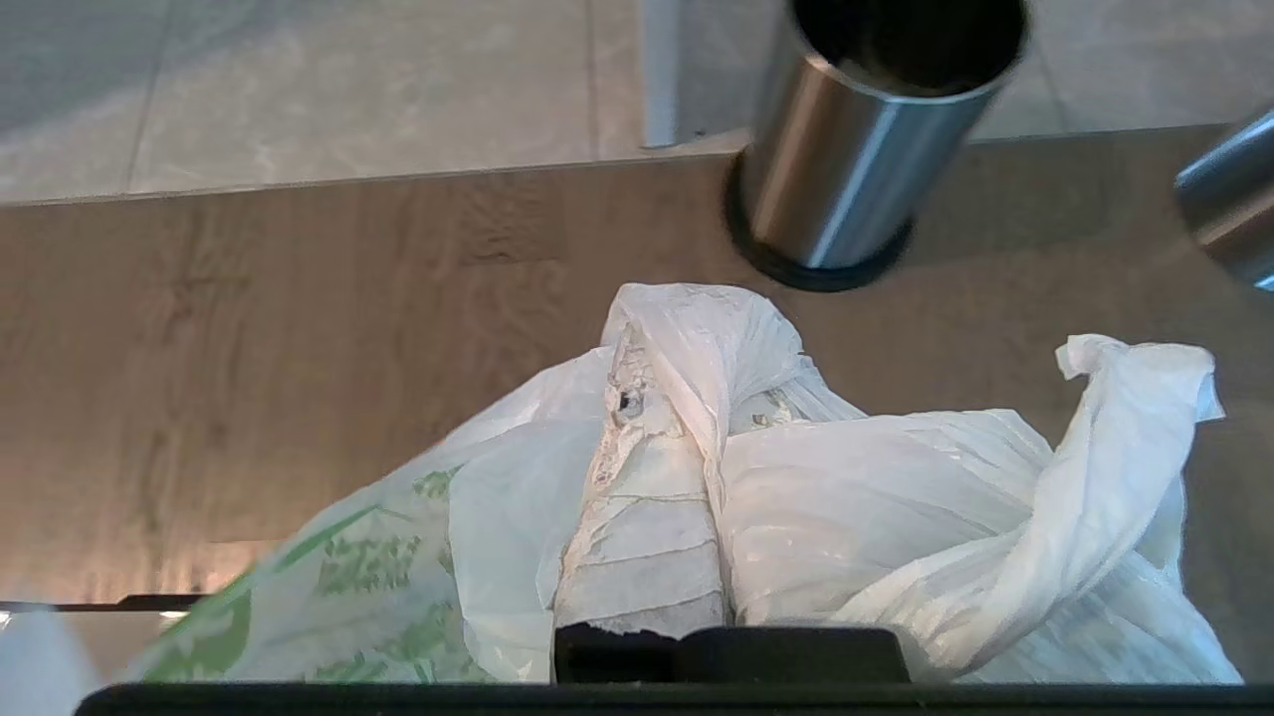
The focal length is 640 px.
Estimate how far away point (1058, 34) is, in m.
0.872
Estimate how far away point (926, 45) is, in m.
0.602
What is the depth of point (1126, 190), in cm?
79.0
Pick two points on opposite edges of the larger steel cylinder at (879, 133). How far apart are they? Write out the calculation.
Actual size ≈ 17.3 cm
Edges: (760, 96), (950, 156)
Apparent size = √((950 − 760)² + (156 − 96)²) = 199 px
